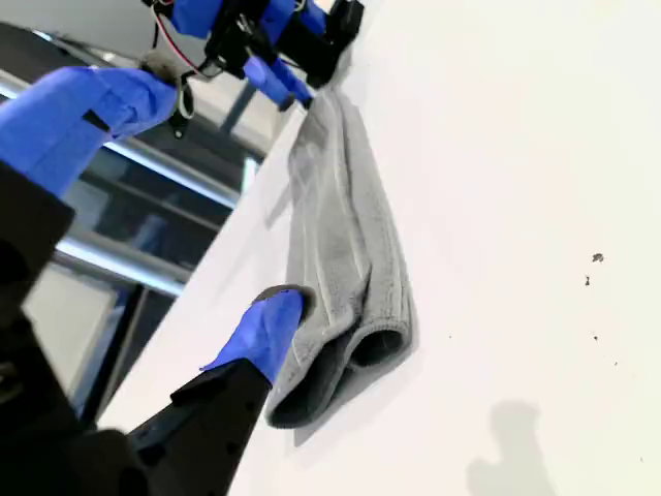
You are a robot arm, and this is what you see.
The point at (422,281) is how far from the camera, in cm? Roughly 23.7 centimetres.
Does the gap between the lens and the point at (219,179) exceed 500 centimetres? no
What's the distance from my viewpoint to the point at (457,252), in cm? 22.6 centimetres, roughly.
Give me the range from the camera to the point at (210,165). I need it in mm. Roughly 2268 millimetres.
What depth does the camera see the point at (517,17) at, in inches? It's about 10.5 inches away.
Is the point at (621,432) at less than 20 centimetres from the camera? yes
